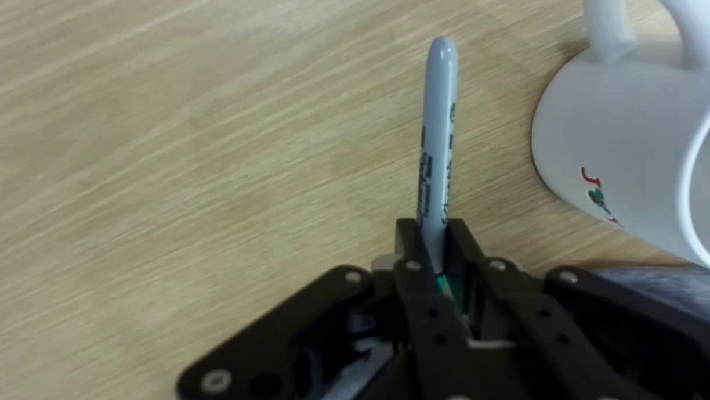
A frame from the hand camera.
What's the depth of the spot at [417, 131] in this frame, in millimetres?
Roughly 236mm
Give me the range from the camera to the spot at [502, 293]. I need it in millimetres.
Roughly 111mm
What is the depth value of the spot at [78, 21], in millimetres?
Roughly 204mm
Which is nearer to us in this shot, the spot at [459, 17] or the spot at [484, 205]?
The spot at [459, 17]
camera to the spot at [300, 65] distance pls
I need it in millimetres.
Roughly 220mm
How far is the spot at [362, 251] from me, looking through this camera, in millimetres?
Roughly 256mm
